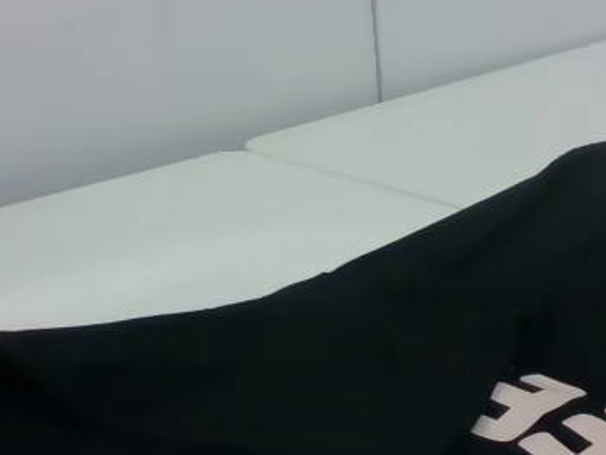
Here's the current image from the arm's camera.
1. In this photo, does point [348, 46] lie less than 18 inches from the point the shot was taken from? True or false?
False
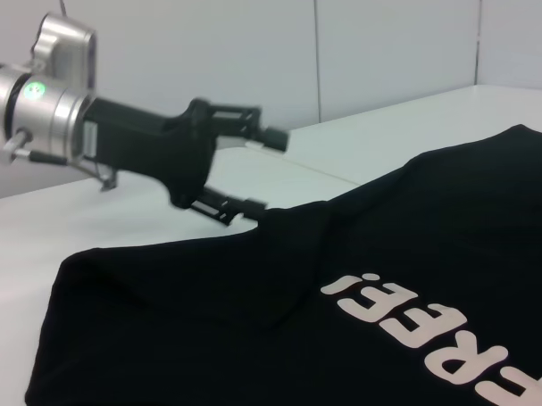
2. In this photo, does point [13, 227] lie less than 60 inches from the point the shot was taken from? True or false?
True
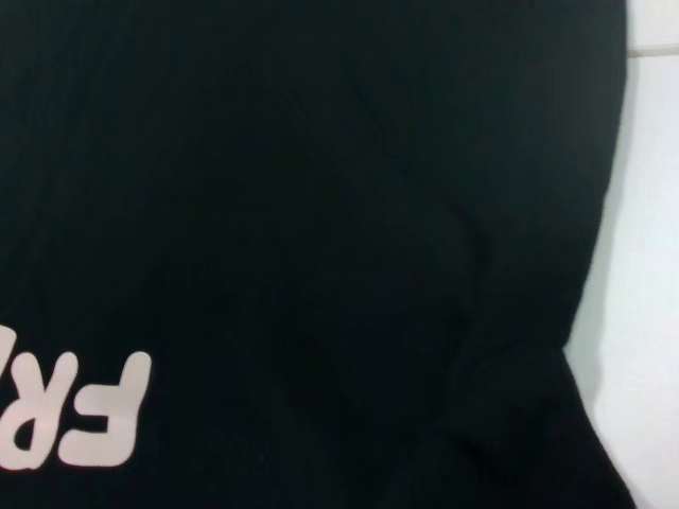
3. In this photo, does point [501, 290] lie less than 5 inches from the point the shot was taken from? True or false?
False
